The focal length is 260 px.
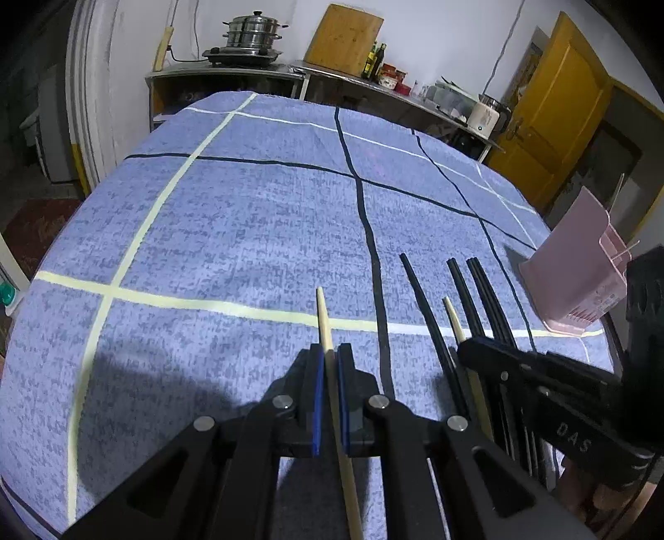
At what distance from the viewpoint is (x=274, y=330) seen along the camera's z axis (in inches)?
5.00

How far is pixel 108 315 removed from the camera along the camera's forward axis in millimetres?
99

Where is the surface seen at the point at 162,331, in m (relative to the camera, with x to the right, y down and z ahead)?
(-0.083, 0.023, 0.107)

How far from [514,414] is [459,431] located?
0.416 ft

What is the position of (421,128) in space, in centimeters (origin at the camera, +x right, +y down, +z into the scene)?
(57.3, -95.8, 127.6)

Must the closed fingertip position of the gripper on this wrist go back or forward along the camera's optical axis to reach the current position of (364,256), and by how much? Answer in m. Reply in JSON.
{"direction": "forward", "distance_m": 0.047}

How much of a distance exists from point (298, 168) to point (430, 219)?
0.461ft

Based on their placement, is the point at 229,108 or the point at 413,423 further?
the point at 229,108

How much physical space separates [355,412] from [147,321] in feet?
0.36

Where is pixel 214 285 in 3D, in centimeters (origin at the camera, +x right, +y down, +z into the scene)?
(-6.3, 0.0, 13.1)

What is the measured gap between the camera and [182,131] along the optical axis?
22.6 cm

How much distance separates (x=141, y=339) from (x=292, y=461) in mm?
92

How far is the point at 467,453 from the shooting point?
5.0 cm

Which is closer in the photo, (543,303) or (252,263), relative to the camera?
(252,263)

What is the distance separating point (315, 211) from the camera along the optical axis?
0.628 feet

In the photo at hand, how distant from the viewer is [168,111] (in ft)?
2.80

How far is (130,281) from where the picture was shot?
0.12m

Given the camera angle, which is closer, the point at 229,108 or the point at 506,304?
the point at 506,304

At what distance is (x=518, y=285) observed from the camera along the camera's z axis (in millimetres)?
224

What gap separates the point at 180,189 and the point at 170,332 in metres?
0.12

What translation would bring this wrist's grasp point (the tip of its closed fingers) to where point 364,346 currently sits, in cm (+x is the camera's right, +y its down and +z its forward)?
(2.0, -0.1, 0.6)

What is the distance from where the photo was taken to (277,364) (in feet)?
0.39

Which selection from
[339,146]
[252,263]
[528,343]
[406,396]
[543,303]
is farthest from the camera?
[339,146]

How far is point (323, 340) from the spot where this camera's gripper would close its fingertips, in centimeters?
0.6

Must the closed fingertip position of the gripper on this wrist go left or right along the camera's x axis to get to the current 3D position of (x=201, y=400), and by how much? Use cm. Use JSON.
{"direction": "left", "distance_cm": 5.6}

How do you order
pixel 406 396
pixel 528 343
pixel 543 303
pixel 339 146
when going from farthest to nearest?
1. pixel 339 146
2. pixel 543 303
3. pixel 528 343
4. pixel 406 396

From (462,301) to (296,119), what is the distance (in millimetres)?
328
